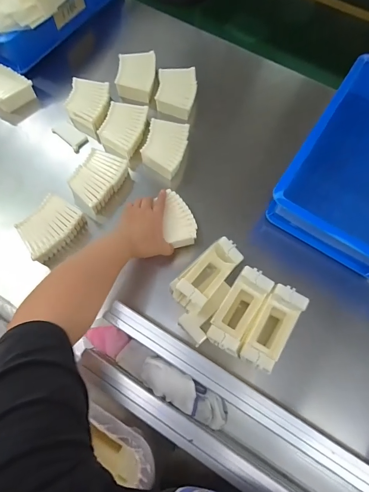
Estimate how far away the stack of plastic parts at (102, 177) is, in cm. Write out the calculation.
Edge pixels: (126, 160), (88, 208)
Real span ~ 12.3 cm
Span in pixels = sqrt((126 - 88)**2 + (208 - 160)**2) = 61 px
Focal length ~ 320 px
Depth = focal length * real span / span in pixels = 320 * 12.3 / 61 = 64.5 cm
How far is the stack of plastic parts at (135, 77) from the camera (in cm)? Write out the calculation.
Edge pixels: (143, 52), (143, 103)
Real span ~ 11.5 cm
Span in pixels = 103 - 52 = 51 px
Depth = focal length * real span / span in pixels = 320 * 11.5 / 51 = 72.2 cm
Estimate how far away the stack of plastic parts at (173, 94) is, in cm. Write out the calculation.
Edge pixels: (185, 68), (185, 121)
Real span ~ 11.6 cm
Span in pixels = 121 - 68 = 53 px
Depth = focal length * real span / span in pixels = 320 * 11.6 / 53 = 70.0 cm
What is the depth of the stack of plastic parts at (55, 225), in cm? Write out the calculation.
Edge pixels: (30, 257), (81, 211)
Real span ~ 12.8 cm
Span in pixels = sqrt((81 - 30)**2 + (257 - 211)**2) = 69 px
Depth = focal length * real span / span in pixels = 320 * 12.8 / 69 = 59.4 cm
